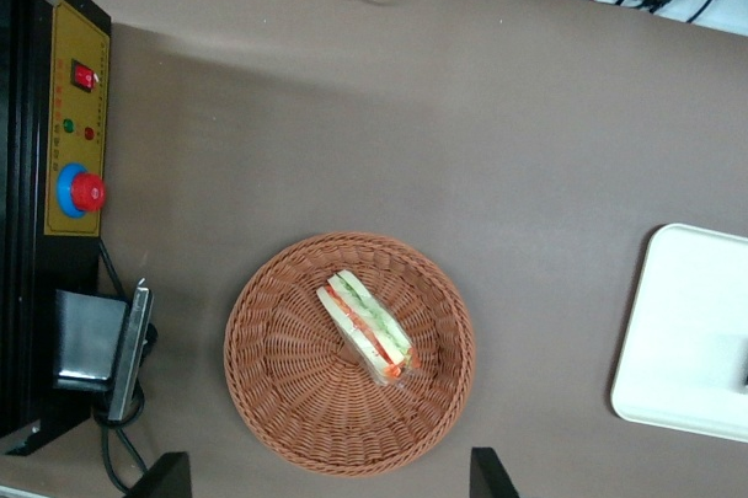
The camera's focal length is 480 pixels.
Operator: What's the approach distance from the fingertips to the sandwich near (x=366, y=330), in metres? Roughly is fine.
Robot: 0.35
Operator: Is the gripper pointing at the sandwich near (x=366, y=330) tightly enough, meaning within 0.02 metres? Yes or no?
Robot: No
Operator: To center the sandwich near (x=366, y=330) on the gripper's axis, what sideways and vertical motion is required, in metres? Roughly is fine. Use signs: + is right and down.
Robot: (-0.02, 0.04)
